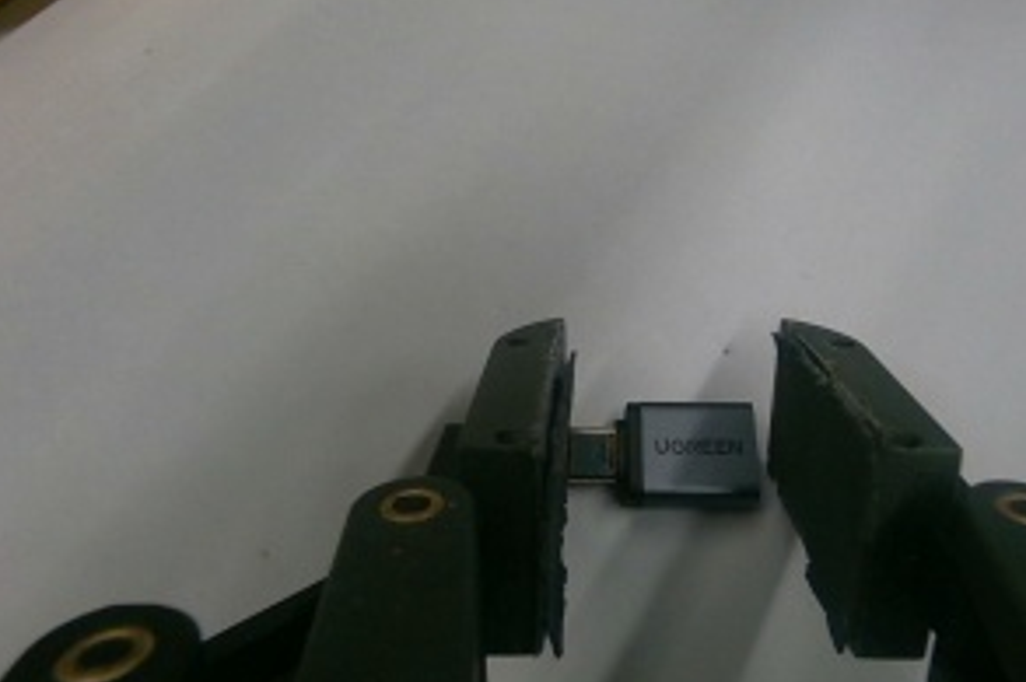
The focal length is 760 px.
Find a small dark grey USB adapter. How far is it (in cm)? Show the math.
Location: (674, 456)
Endpoints: (667, 403), (667, 505)
Size in the image = 505 - 403 = 102 px
Real size ≈ 1.4 cm
Distance = focal length · real size / size in the image = 760 · 1.4 / 102 = 10.4 cm
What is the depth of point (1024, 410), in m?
0.119
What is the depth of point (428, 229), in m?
0.133
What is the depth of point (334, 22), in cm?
15.5
